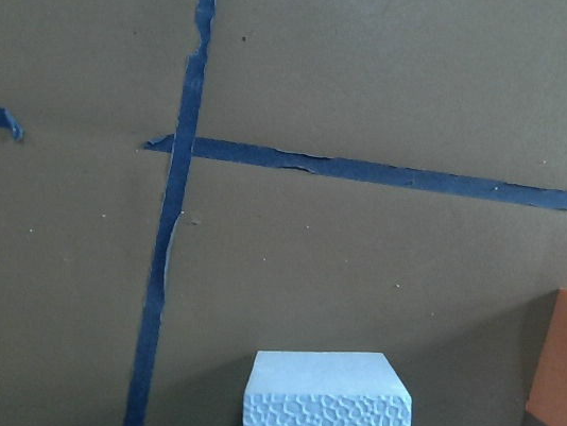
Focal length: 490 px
Input: Range to the spot at (x=101, y=341)? Measure in cm. Return JSON.
Output: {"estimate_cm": 23.8}
Input: The spot at (x=59, y=207) and the spot at (x=497, y=255): distance? Measure in cm. Return JSON.
Output: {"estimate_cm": 21.2}
Input: Depth to the spot at (x=161, y=181), please. Measure in cm. Return JSON.
Output: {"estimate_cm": 24.0}
Input: What's the camera's distance to the spot at (x=59, y=207)? Measure in cm. Return JSON.
Output: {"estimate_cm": 24.1}
